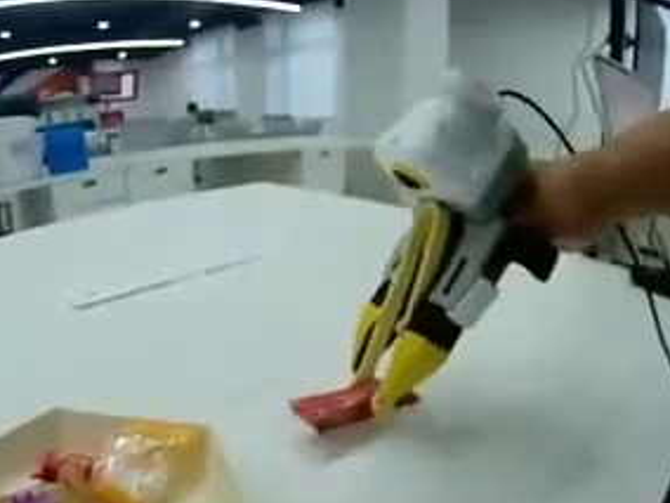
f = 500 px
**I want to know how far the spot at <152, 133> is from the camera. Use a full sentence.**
Seen from the camera, the spot at <152, 133> lies at a depth of 4.07 meters.

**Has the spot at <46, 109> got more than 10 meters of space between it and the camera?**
no

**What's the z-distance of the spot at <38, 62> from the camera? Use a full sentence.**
The spot at <38, 62> has a depth from the camera of 5.81 meters.

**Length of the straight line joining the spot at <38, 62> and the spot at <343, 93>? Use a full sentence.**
The actual distance between the spot at <38, 62> and the spot at <343, 93> is close to 4.37 meters.

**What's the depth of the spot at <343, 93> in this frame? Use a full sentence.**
From the viewpoint of this photo, the spot at <343, 93> is 4.93 meters away.

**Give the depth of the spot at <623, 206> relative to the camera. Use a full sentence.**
The spot at <623, 206> has a depth from the camera of 0.29 meters.

